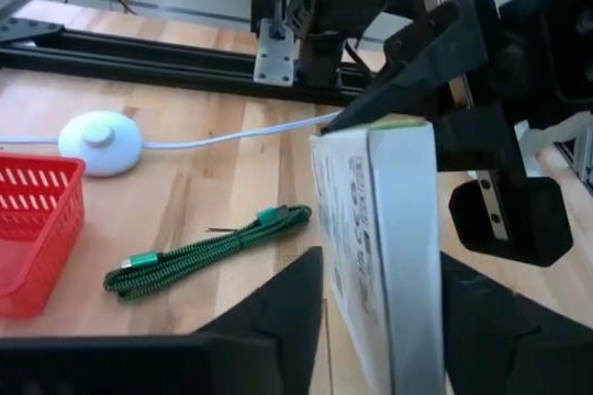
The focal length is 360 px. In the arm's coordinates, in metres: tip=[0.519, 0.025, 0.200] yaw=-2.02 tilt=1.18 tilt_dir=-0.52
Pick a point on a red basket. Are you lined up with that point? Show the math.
Red basket: pixel (34, 182)
Going straight down, the gripper lands at: (374, 262)
Gap right in the image: about -0.228 m
Gap up in the image: about 0.139 m
Image right, in the arm's axes = (cos(yaw), sin(yaw)) = (cos(-2.02), sin(-2.02)) = (-0.434, -0.901)
Image up, in the arm's axes = (-sin(yaw), cos(yaw)) = (0.901, -0.434)
Move = gap right * image right + gap up * image up = -0.228 * (-0.434, -0.901) + 0.139 * (0.901, -0.434) = (0.224, 0.145) m
Goal = tip + move = (0.519, 0.025) + (0.224, 0.145) = (0.743, 0.170) m
Length of the move = sqrt(0.224^2 + 0.145^2) = 0.267 m
Lined up (within 0.02 m)? 0.267 >= 0.02, so no
